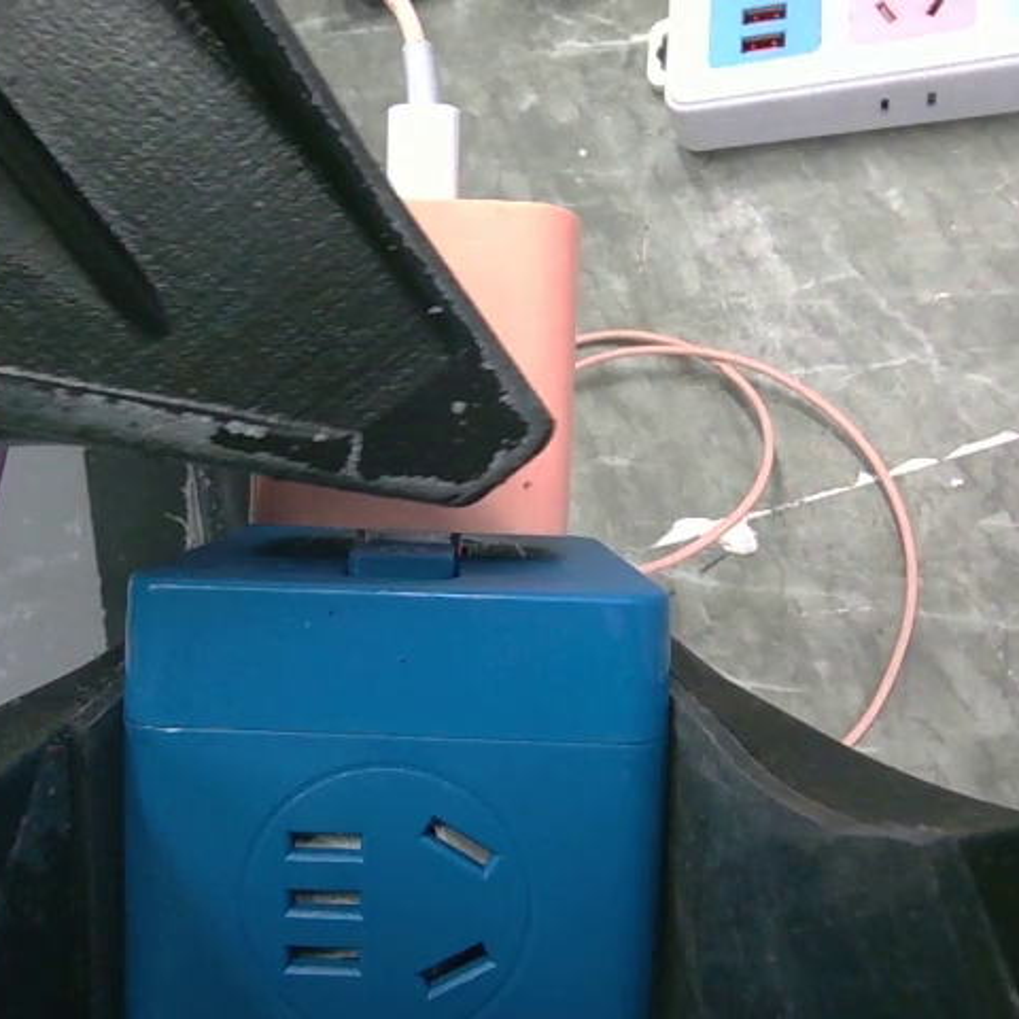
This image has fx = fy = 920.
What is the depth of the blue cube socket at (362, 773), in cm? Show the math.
Actual size ~ 5.6 cm
Edges: (128, 773), (665, 773)
Apparent size = 665 - 128 = 537 px
Depth = focal length * actual size / apparent size = 920 * 5.6 / 537 = 9.6 cm
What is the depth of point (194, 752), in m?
0.095
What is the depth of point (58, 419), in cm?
7.7
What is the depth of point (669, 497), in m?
0.305
